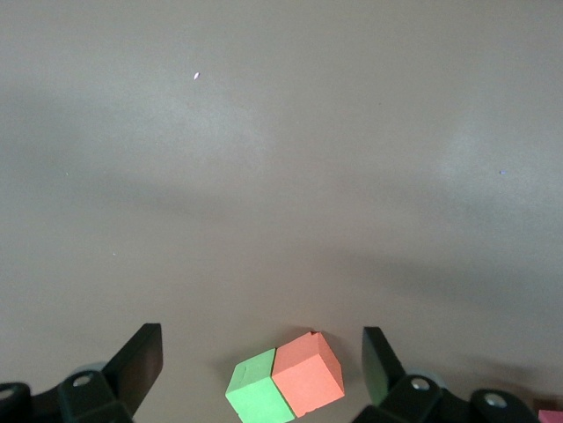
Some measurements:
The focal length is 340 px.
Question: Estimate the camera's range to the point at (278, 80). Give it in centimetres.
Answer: 38.3 centimetres

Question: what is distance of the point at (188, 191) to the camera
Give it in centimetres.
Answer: 41.6 centimetres

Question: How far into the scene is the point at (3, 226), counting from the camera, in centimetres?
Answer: 45.0 centimetres

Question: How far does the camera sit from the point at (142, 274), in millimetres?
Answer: 442 millimetres

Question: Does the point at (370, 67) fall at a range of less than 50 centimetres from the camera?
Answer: yep

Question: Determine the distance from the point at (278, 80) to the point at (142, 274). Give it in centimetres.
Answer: 29.5 centimetres

